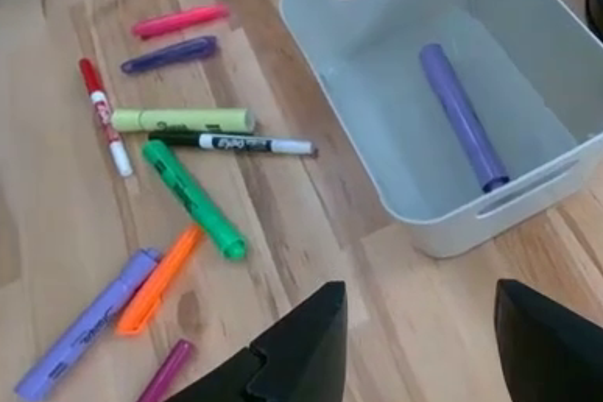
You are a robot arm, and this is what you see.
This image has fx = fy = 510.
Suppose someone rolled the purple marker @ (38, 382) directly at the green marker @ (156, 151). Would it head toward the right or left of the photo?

right

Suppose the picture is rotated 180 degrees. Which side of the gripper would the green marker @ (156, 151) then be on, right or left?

right

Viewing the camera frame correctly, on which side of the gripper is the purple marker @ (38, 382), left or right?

left

